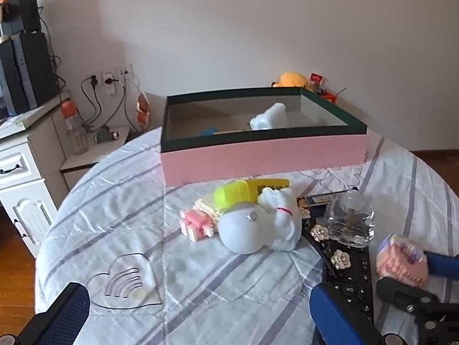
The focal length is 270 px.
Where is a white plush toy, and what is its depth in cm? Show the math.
Pixel: (272, 222)
Opposite edges: (218, 224), (301, 216)
Apparent size = sqrt((301 - 218)^2 + (224 - 216)^2) = 83 px
Actual size: about 6.8 cm
Distance = focal length * actual size / apparent size = 270 * 6.8 / 83 = 22.1 cm
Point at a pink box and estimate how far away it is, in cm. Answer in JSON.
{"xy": [209, 140], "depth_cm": 30.1}
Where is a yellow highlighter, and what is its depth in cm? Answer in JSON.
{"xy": [240, 191], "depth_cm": 23.2}
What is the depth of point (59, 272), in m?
0.22
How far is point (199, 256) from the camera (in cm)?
22.5
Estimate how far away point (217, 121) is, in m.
0.48
